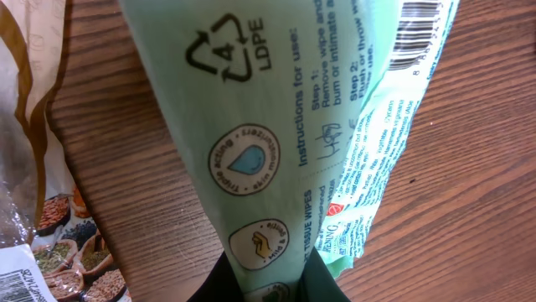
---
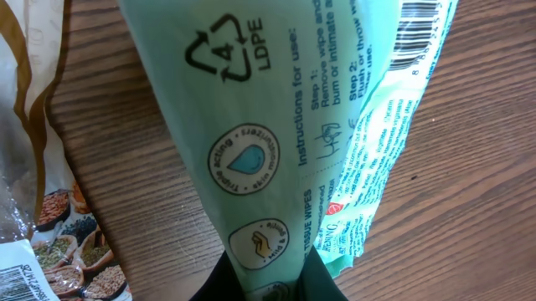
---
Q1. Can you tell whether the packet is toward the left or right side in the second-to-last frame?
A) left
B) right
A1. A) left

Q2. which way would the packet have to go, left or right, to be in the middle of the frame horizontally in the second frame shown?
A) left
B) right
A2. B) right

